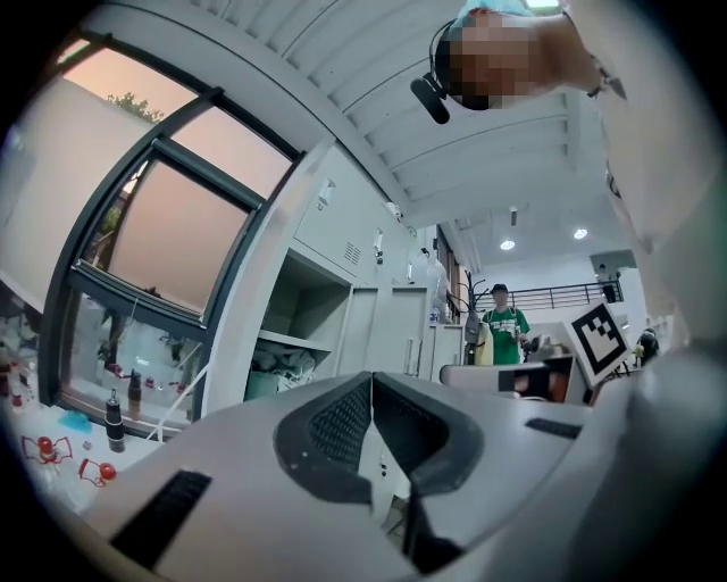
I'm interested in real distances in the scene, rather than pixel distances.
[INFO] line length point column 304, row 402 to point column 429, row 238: 303.4 cm
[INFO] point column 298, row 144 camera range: 115.6 cm
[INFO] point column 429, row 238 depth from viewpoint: 273.6 cm
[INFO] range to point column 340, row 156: 57.2 cm
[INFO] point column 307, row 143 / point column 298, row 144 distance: 8.6 cm
